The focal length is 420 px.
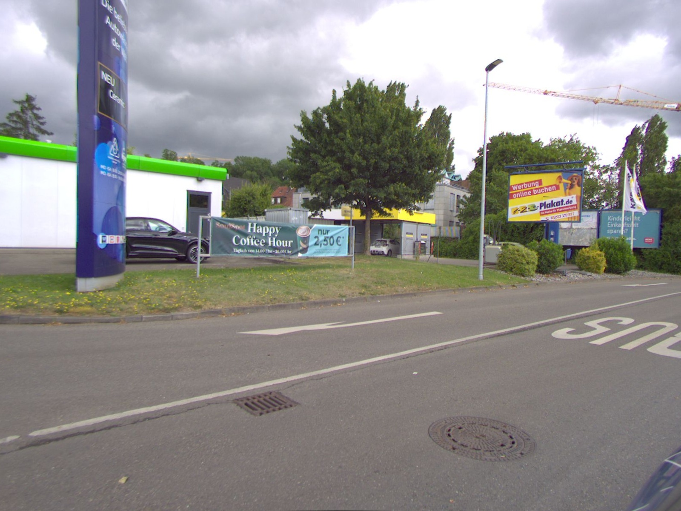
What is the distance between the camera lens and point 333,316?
865 cm

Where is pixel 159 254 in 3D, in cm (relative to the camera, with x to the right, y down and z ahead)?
(-649, -4, 1512)

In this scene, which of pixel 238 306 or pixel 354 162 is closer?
pixel 238 306

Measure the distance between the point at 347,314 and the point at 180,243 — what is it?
912cm

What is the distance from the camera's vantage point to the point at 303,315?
28.5 ft

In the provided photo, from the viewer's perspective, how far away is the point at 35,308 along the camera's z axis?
720 cm

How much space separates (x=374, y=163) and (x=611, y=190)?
2437cm

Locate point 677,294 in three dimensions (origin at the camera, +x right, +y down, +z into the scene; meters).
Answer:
(12.71, 1.39, 16.00)

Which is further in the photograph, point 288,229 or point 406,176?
point 406,176

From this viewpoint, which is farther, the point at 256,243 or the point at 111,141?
the point at 256,243

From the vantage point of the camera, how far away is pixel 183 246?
1564 centimetres

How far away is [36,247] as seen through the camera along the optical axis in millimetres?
16959

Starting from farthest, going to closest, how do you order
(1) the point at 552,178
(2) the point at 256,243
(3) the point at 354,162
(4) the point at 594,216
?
1. (4) the point at 594,216
2. (1) the point at 552,178
3. (3) the point at 354,162
4. (2) the point at 256,243

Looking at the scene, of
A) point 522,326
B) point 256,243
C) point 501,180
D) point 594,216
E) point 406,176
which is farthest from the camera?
point 501,180

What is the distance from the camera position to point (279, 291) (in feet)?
33.7

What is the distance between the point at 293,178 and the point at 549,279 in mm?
12427

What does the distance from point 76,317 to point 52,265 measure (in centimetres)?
774

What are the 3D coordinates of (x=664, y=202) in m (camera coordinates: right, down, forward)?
(23.01, -3.59, 30.06)

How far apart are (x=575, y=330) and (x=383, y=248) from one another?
2482 centimetres

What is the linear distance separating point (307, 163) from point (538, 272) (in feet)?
38.9

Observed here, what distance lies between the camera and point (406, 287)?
41.4 ft

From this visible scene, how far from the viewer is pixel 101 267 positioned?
346 inches

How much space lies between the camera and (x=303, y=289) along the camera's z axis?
10.7m
